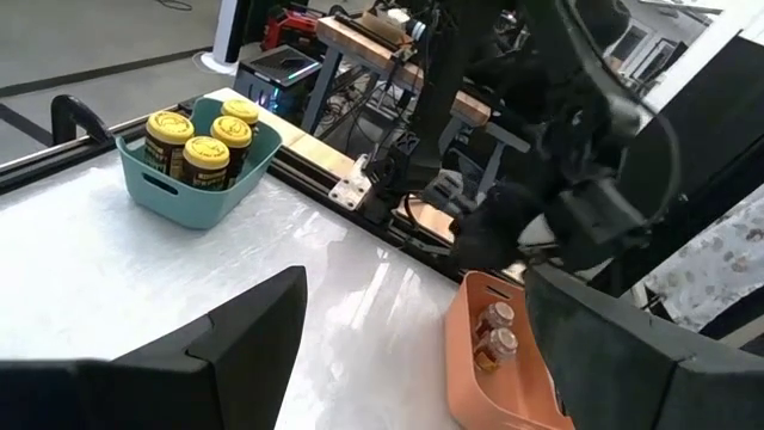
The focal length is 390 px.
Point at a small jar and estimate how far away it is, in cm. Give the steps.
Location: (494, 351)
Endpoints: (485, 336), (503, 362)
Apparent size = √((503 - 485)² + (362 - 336)²) = 32 px
Actual size ≈ 3.9 cm
Depth = focal length × actual size / apparent size = 390 × 3.9 / 32 = 47.5 cm
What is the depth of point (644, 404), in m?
0.065
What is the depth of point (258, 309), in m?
0.076
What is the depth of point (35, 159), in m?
0.453
